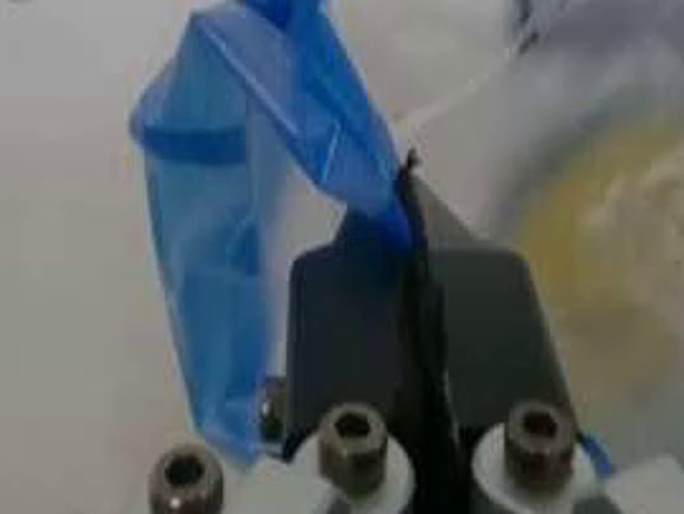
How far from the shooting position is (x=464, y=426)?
94 mm

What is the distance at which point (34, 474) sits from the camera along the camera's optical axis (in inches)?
13.88

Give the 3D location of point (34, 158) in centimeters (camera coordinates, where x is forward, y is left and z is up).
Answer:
(30.4, 11.5, 2.8)

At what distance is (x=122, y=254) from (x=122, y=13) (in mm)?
74

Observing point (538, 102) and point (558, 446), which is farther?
point (538, 102)

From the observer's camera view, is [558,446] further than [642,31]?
No

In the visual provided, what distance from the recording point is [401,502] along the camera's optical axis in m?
0.089

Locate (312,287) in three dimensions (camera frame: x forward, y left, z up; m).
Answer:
(0.117, 0.004, -0.003)

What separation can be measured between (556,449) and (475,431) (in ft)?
0.034

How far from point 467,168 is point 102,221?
5.62 inches

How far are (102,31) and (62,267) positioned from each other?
7.4cm

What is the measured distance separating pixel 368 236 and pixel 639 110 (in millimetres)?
237

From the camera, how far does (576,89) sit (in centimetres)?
30.8

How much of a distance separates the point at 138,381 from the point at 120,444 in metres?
0.025

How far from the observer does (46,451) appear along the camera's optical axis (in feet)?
1.151

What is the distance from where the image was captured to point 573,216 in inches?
12.62

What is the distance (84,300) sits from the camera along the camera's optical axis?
332mm

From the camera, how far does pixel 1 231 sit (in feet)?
1.017

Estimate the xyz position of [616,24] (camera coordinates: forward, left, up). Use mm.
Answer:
(308, -103, 66)

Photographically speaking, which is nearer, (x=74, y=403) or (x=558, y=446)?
(x=558, y=446)

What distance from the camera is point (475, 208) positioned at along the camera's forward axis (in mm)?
315
